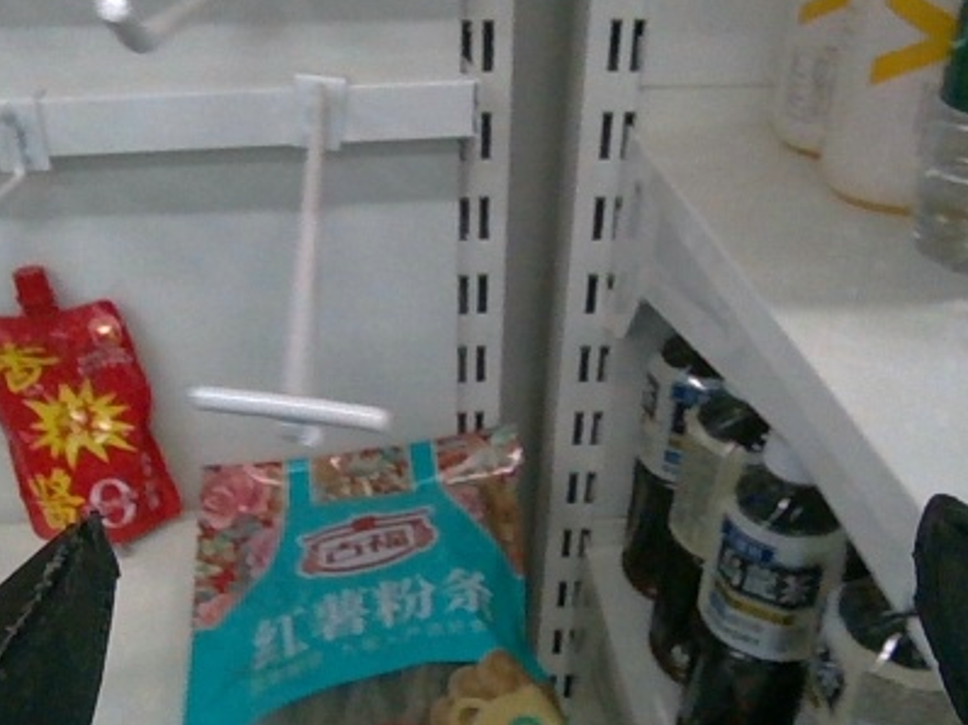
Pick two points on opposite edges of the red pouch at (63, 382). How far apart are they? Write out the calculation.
Real size ≈ 17.4 cm
Edges: (21, 268), (123, 542)
Apparent size = √((123 - 21)² + (542 - 268)²) = 292 px
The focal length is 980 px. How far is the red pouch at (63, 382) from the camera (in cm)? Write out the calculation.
Depth = focal length × real size / apparent size = 980 × 17.4 / 292 = 58.4 cm
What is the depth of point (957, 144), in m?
0.361
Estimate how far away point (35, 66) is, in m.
0.473
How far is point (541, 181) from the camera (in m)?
0.585
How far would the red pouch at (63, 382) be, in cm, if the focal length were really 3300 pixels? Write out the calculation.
Depth = focal length × real size / apparent size = 3300 × 17.4 / 292 = 196.6 cm
